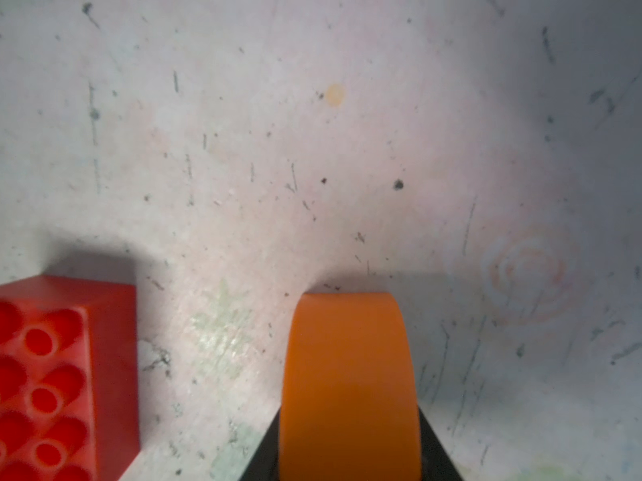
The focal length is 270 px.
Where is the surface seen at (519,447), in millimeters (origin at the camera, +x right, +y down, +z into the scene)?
(82, 80, 103)

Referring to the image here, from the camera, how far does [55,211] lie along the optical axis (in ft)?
0.322

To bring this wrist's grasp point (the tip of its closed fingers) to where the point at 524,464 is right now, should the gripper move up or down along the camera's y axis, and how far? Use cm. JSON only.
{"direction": "down", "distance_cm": 3.4}

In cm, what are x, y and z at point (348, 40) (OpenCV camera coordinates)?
(0.9, -6.0, 8.8)

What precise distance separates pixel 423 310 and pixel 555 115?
0.254 feet

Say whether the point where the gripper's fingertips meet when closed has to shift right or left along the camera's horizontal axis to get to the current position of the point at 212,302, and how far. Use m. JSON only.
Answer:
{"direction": "left", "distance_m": 0.046}

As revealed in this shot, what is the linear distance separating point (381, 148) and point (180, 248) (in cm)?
7.6

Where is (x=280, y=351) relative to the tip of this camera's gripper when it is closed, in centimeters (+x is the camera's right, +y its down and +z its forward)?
(-2.3, -1.5, 0.7)

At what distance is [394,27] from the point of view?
0.087m

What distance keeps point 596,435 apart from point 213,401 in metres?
0.155

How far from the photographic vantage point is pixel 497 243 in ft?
0.307

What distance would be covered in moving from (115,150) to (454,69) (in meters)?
0.114

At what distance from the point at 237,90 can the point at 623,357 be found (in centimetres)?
17.1

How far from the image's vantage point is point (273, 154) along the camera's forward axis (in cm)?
9.3

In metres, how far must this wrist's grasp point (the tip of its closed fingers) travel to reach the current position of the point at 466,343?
0.050

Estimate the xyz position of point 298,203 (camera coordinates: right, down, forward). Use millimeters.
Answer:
(-7, -12, 95)

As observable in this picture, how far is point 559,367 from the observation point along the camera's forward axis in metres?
0.098

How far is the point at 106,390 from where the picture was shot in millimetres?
87

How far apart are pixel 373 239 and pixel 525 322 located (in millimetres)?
66

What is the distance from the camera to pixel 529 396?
0.329 ft

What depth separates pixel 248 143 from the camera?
0.093 meters

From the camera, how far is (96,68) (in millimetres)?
92
